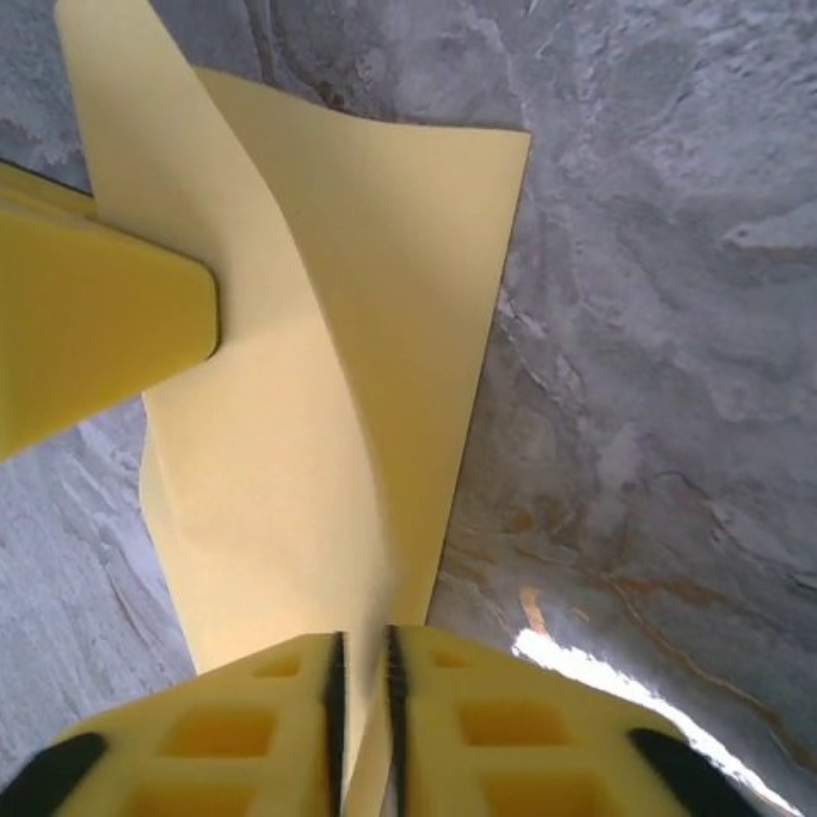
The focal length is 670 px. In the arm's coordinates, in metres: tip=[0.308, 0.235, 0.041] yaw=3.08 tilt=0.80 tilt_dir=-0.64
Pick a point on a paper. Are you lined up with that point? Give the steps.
Paper: pixel (351, 237)
Spot straight below the gripper: (473, 607)
Gap right in the image ≈ -0.017 m
Gap up in the image ≈ 0.064 m
Image right, in the arm's axes = (cos(yaw), sin(yaw)) = (cos(3.08), sin(3.08)) = (-0.998, 0.062)
Image up, in the arm's axes = (-sin(yaw), cos(yaw)) = (-0.062, -0.998)
Move = gap right · image right + gap up · image up = -0.017 · (-0.998, 0.062) + 0.064 · (-0.062, -0.998) = (0.013, -0.065) m
New position = tip + move = (0.308, 0.235) + (0.013, -0.065) = (0.321, 0.170) m
Distance to move = √(0.013² + (-0.065)²) = 0.066 m
Lined up (within 0.02 m)? 0.066 ≥ 0.02, so no
